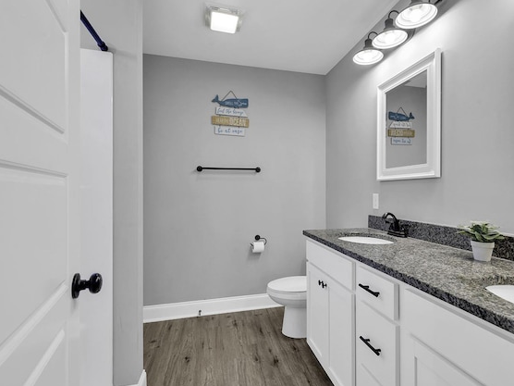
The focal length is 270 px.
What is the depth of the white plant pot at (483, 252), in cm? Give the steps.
Endpoints: (470, 244), (494, 244)
True span ≈ 10.5 cm
Span in pixels = 494 - 470 = 24 px
Distance from the camera = focal length × true span / span in pixels = 270 × 10.5 / 24 = 118.1 cm
